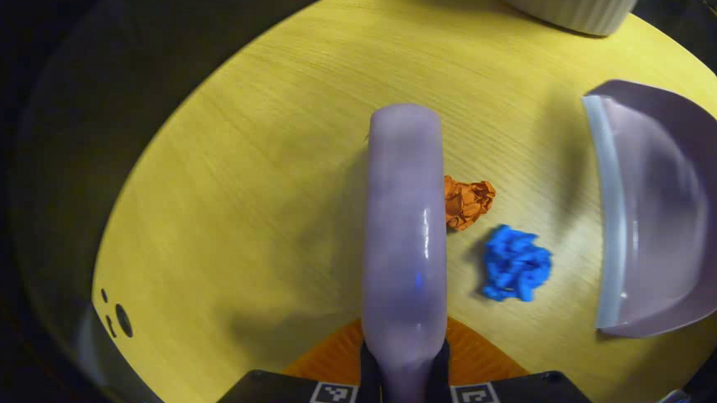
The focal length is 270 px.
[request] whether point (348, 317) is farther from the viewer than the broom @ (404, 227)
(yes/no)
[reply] yes
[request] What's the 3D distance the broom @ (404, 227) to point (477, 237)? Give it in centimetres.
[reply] 5.8 centimetres
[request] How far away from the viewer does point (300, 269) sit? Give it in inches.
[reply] 5.8 inches
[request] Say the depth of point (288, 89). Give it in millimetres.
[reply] 187 millimetres
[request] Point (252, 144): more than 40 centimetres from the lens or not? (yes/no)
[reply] no
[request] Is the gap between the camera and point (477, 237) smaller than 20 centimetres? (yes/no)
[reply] yes
